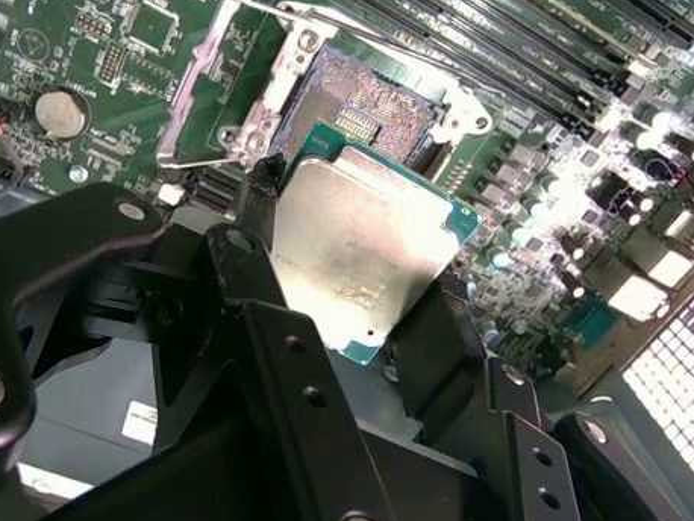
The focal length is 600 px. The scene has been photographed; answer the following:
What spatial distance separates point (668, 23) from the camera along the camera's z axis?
0.810 ft

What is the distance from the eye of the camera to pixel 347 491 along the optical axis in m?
0.07

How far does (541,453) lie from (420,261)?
6.0cm

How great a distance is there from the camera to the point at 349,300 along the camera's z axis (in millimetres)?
148

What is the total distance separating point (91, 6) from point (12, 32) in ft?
0.11

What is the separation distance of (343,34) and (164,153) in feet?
0.30

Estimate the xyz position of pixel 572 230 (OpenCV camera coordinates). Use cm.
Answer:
(10.7, -1.4, 29.4)

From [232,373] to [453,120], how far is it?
197mm

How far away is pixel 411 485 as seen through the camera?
0.281ft

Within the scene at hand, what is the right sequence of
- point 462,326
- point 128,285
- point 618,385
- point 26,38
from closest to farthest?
point 128,285 < point 462,326 < point 26,38 < point 618,385

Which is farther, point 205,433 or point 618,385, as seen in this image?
point 618,385

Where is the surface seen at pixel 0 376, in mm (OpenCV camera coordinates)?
(-38, 13, 62)

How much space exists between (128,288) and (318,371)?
39mm

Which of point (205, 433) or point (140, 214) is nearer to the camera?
point (205, 433)

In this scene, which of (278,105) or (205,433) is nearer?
(205,433)

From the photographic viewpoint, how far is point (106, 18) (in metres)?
0.23

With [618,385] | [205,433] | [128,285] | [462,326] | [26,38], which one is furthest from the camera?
[618,385]

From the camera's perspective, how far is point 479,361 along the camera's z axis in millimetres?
125

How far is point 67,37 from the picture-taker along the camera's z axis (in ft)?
0.77

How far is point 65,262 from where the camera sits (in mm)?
83

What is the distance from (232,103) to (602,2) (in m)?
0.15

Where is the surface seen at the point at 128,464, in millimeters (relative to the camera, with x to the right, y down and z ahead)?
(-64, 60, 169)

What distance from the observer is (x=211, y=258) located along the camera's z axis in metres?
0.11
